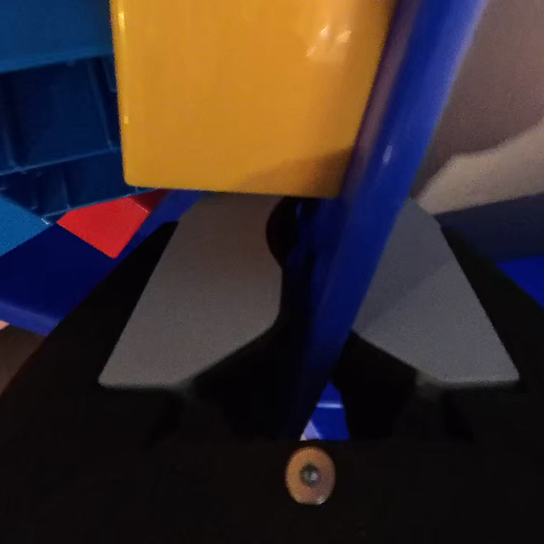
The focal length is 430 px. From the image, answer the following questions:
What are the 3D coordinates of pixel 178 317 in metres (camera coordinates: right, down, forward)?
(-0.016, 0.007, 0.080)

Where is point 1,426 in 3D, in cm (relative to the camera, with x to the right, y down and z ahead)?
(-3.6, 2.0, 7.0)

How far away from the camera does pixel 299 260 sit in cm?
9.4

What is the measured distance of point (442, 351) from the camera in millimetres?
71

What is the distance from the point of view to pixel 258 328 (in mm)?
76

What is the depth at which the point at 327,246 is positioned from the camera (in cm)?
7.0

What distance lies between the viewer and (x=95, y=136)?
10.2 cm

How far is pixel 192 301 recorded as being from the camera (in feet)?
0.27

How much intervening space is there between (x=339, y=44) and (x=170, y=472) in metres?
0.06

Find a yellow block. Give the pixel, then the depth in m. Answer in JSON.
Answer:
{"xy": [242, 25], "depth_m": 0.048}

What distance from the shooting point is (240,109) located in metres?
0.06

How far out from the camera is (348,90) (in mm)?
53
